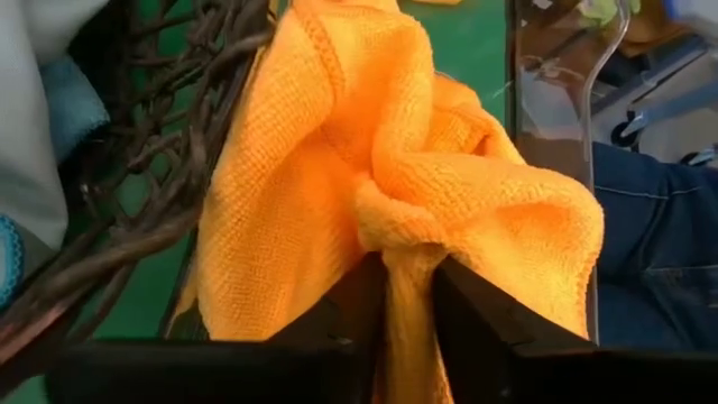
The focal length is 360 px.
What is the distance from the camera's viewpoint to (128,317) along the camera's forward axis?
16.1 centimetres

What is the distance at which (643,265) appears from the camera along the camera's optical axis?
0.407m

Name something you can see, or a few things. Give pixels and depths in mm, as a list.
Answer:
- orange towel [337, 168]: 109 mm

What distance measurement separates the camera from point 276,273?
101 mm

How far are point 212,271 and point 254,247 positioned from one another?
12mm

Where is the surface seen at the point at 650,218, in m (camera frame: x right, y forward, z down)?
(0.333, 0.416, 0.015)

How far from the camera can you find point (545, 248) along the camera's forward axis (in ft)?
0.351

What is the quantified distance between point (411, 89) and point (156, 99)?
12.3 centimetres

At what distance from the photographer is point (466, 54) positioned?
28.9 cm

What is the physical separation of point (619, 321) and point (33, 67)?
490mm

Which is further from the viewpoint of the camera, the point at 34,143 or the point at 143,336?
the point at 143,336

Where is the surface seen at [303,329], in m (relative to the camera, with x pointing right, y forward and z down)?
(-0.010, 0.061, 0.021)

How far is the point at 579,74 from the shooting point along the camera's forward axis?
0.205 meters

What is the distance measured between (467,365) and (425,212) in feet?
0.114

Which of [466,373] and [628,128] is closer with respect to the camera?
[466,373]

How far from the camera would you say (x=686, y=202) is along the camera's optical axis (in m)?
0.423

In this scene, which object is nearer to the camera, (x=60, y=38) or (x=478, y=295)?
(x=478, y=295)

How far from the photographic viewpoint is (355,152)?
11.0cm
